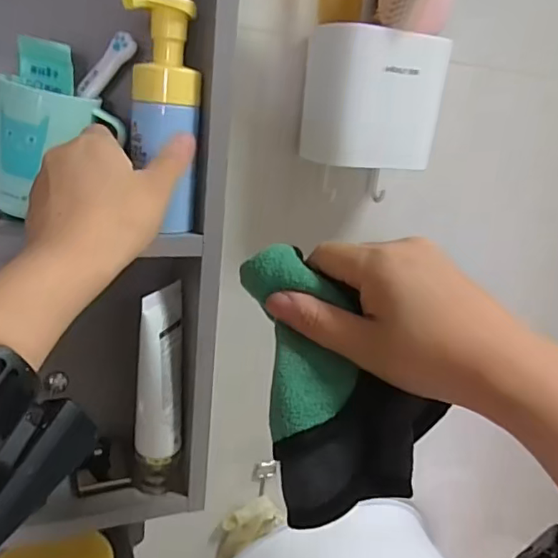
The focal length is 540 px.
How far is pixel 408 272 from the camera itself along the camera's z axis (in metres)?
0.258

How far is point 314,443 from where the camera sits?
0.901ft

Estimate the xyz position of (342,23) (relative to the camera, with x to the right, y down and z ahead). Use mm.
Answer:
(51, -207, 437)

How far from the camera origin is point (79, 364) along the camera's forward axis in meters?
0.494

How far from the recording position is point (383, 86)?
45.3 centimetres

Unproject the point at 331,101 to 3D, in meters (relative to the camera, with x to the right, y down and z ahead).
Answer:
(0.046, -0.155, 0.469)

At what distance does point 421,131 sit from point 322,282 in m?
0.261

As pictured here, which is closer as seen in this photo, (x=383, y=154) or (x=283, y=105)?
(x=383, y=154)

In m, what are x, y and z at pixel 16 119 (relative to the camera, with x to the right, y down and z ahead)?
(-0.173, -0.106, 0.356)

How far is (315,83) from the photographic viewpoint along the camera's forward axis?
1.567ft

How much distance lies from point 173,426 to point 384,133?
0.311m

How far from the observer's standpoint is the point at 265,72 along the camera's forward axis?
517 millimetres

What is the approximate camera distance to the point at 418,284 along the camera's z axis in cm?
25.5

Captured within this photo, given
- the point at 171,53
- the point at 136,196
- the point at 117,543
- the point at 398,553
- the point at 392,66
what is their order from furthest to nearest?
1. the point at 398,553
2. the point at 117,543
3. the point at 392,66
4. the point at 171,53
5. the point at 136,196

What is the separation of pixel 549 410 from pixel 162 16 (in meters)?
0.327

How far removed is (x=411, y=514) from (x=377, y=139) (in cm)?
49.4

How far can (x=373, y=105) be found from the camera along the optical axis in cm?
46.1

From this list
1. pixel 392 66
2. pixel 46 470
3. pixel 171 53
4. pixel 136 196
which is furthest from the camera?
pixel 392 66

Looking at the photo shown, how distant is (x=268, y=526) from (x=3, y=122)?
50.2cm

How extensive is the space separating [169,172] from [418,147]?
10.12 inches

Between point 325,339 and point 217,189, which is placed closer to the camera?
point 325,339

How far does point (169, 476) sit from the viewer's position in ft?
1.556

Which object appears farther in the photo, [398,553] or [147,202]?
[398,553]
